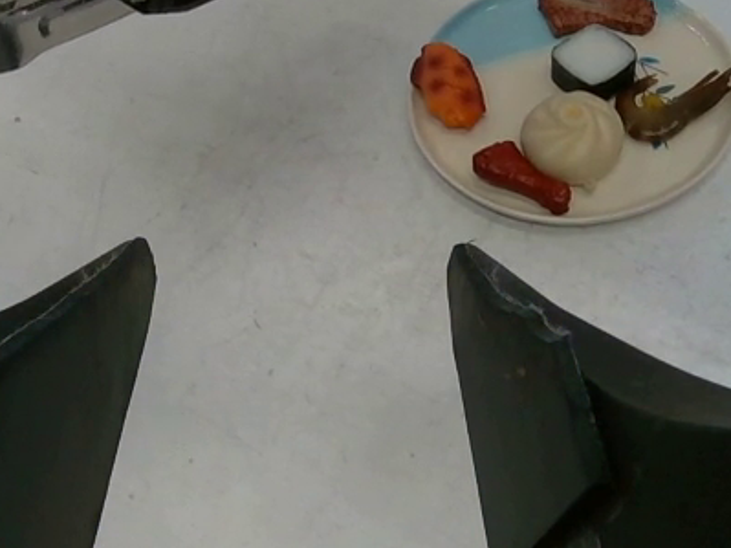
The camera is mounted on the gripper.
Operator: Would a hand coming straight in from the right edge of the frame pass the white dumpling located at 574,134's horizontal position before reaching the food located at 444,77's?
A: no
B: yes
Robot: B: yes
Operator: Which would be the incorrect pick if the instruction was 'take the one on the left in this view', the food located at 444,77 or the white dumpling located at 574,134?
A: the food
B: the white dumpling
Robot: B: the white dumpling
